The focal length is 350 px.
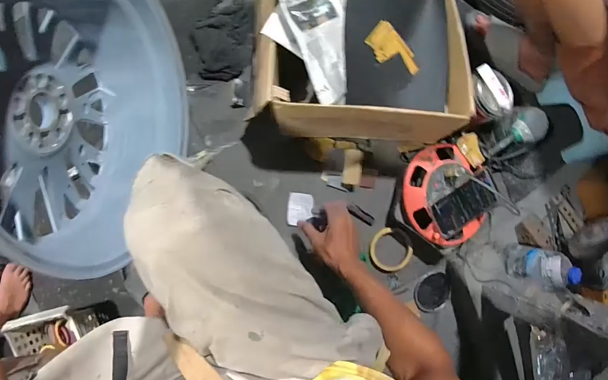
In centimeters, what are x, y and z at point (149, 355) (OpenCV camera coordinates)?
(-20.2, 22.7, 40.3)

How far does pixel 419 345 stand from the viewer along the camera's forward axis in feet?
1.348

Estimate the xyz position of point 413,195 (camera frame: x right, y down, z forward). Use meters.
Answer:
(0.218, 0.008, 0.670)

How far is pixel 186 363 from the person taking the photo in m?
0.350

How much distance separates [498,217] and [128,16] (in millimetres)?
932

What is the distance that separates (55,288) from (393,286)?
856 millimetres

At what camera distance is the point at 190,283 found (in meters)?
0.273

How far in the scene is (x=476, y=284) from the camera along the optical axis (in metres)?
0.662

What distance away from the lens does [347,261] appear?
1.918 feet

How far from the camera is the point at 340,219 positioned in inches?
24.86

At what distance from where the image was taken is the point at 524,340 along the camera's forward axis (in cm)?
54.5

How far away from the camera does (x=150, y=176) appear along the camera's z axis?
0.291 m

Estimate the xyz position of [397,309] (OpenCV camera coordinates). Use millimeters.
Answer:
(138, 167, 468)

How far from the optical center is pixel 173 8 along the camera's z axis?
2.523 feet
